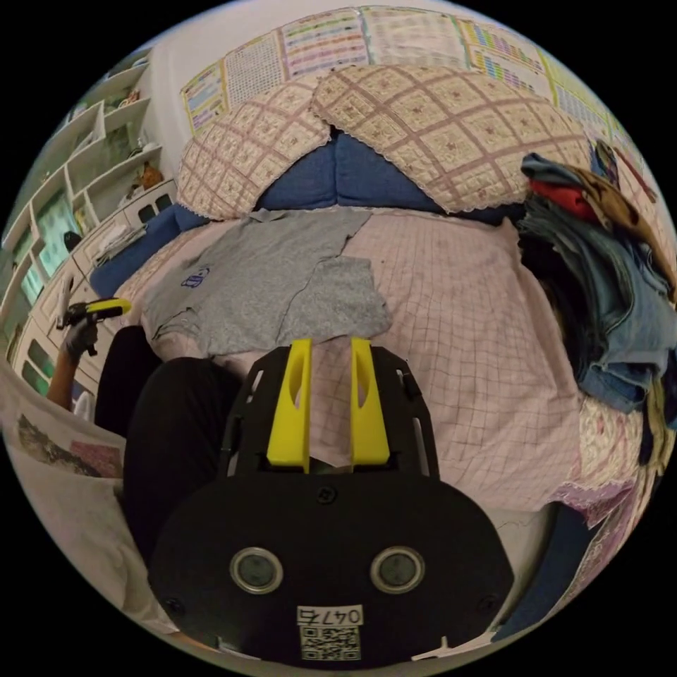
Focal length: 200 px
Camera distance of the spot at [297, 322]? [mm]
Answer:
304 millimeters.
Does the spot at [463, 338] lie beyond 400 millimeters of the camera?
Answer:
No.
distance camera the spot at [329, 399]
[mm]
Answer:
243 millimeters.
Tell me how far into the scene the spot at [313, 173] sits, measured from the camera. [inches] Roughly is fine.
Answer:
22 inches.
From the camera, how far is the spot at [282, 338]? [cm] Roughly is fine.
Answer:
29 centimeters.
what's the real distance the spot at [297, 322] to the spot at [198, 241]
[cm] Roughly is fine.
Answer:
79 centimeters.
